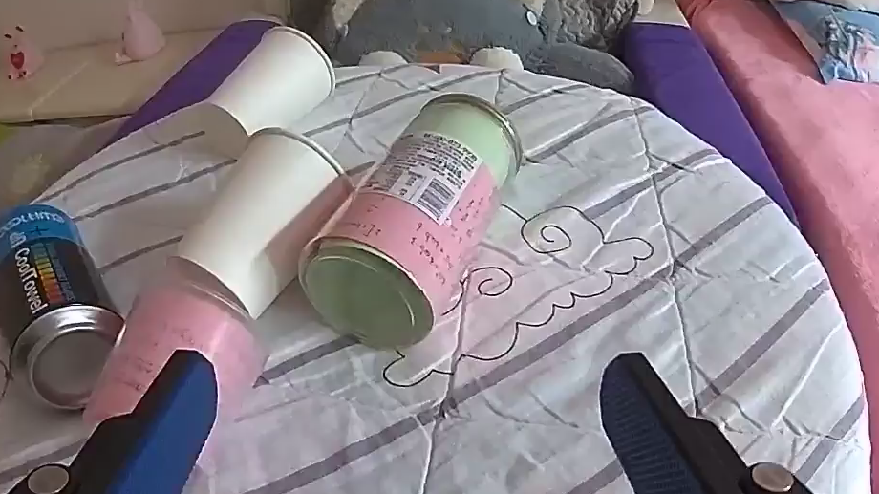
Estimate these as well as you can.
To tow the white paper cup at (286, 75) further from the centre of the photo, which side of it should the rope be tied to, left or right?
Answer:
left
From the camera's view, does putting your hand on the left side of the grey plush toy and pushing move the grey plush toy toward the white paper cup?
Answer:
no
